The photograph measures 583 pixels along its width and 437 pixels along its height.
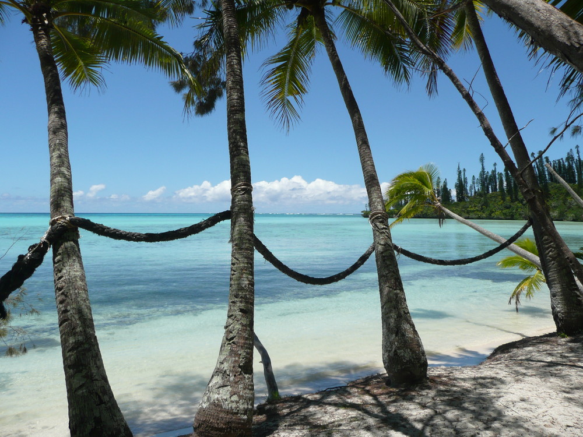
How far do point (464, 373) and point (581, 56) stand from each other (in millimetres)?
3990

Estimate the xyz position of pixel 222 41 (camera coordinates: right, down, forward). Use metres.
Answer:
(-1.01, -2.61, 5.72)

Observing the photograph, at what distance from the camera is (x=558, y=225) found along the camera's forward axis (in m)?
51.7

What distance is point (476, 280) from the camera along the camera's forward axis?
18.2 meters

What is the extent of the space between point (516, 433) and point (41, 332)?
10921mm

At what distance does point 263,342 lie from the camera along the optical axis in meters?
9.40

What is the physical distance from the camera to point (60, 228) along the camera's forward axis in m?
3.37

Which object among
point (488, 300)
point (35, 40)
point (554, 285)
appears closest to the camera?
point (35, 40)

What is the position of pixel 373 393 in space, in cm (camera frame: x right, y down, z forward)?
(87, 185, 412)

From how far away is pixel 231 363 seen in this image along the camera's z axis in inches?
123

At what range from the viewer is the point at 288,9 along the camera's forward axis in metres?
6.18

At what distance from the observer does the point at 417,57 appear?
660 centimetres

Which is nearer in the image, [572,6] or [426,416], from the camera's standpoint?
[426,416]

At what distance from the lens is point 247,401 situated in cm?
304

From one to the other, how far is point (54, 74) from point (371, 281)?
1652 centimetres

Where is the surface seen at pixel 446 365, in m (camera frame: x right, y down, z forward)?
(2.74, 2.58, 6.86)

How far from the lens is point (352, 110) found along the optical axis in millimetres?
5188

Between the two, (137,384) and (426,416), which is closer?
(426,416)

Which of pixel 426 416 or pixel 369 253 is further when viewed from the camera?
pixel 369 253

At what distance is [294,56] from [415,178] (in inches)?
173

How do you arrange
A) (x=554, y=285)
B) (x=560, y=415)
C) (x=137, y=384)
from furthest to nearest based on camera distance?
(x=137, y=384), (x=554, y=285), (x=560, y=415)

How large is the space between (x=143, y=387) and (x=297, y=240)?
35.4 m

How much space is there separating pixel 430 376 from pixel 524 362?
142 cm
